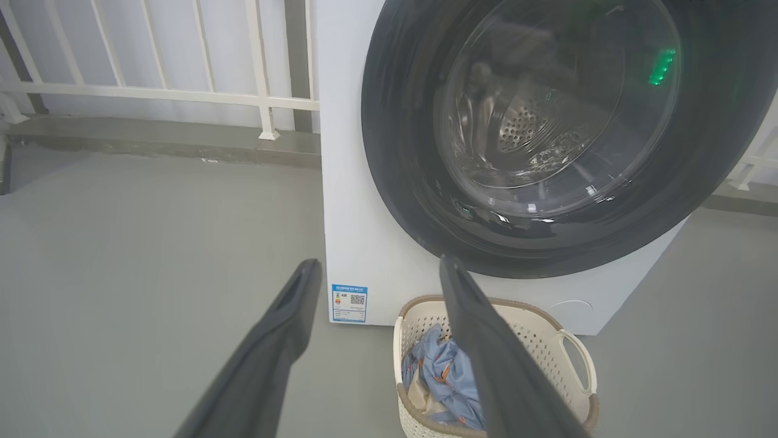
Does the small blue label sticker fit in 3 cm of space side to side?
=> No.
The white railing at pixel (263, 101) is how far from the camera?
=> 109.5 cm.
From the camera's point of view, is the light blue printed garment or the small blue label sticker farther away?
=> The small blue label sticker.
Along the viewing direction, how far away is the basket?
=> 53.3 cm.
